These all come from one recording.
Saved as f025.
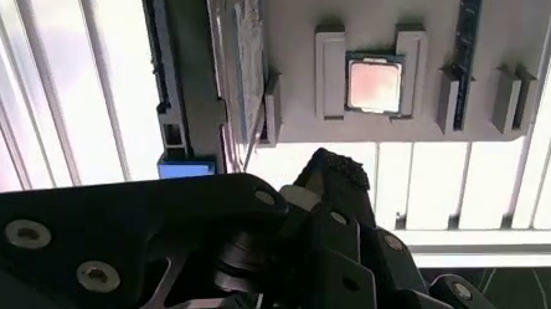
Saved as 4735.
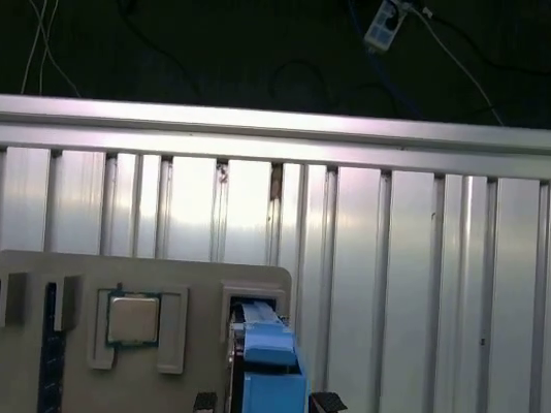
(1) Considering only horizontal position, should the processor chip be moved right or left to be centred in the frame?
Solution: right
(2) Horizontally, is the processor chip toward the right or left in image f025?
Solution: right
